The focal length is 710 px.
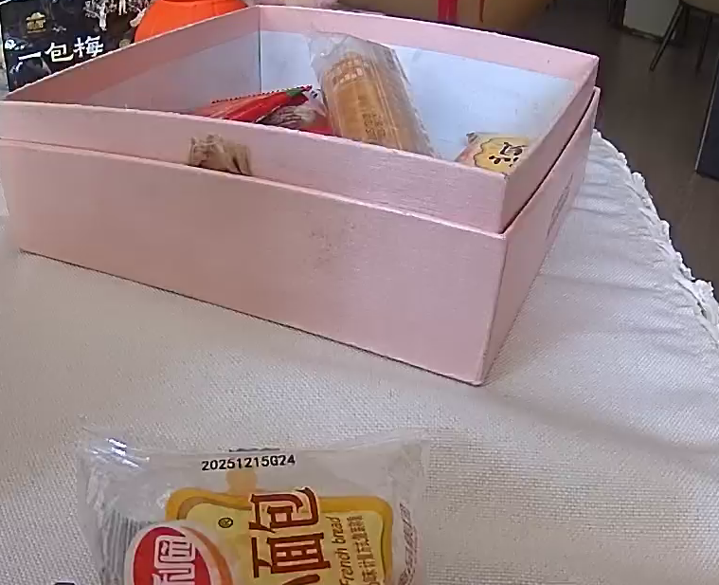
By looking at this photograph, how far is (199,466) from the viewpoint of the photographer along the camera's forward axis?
0.138 metres

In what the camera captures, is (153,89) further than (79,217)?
Yes

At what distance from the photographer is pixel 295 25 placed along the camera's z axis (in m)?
0.385

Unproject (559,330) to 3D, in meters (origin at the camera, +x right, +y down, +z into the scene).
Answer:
(0.069, 0.011, 0.239)

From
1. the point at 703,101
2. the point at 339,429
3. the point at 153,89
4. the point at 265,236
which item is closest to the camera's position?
the point at 339,429

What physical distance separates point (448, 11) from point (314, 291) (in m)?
1.862

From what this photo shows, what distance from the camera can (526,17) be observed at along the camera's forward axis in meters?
1.982

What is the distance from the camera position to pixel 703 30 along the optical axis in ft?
10.816

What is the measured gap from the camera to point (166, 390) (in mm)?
204

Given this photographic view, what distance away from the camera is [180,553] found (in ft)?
0.373

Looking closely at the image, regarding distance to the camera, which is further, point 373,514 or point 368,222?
point 368,222

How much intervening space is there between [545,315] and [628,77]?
294.8 cm

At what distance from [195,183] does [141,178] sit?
0.022 metres

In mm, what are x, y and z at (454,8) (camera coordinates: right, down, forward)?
(270, -808, 1872)

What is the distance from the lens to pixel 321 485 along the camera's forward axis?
134mm

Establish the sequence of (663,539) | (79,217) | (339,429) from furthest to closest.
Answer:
(79,217), (339,429), (663,539)

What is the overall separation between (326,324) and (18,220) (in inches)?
5.51

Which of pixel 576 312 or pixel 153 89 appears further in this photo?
pixel 153 89

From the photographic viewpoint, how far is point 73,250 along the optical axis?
0.850ft

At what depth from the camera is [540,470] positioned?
0.181m

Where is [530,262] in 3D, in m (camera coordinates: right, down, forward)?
(0.056, -0.011, 0.231)

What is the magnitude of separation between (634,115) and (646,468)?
7.923ft

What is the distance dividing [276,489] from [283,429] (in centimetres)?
6.0
